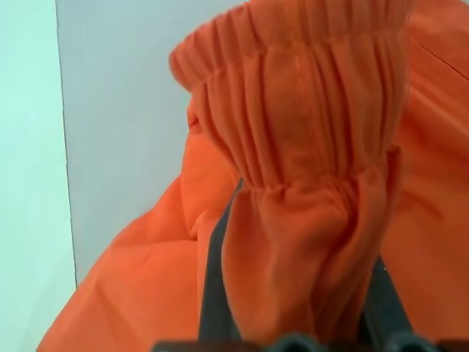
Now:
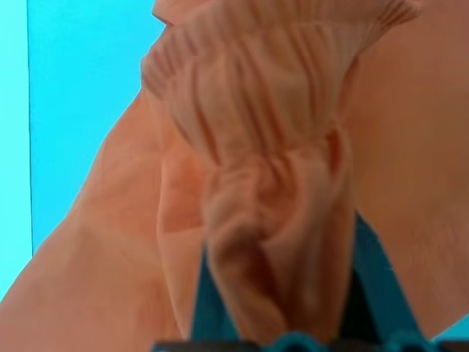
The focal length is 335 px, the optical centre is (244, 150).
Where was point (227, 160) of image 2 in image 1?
moved
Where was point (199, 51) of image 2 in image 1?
moved
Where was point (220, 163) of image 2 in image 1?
moved
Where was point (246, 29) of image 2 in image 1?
moved
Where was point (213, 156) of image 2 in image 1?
moved
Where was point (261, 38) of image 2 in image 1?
moved
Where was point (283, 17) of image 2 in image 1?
moved
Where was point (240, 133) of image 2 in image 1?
moved
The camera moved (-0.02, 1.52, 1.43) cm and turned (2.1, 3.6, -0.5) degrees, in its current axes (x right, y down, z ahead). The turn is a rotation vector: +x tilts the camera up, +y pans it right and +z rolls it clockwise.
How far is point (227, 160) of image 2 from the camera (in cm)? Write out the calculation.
In image 1: it moved, so can't triangulate
Depth ≈ 6.6 cm
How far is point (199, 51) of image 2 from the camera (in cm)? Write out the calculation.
In image 1: it moved, so can't triangulate
Depth ≈ 6.5 cm
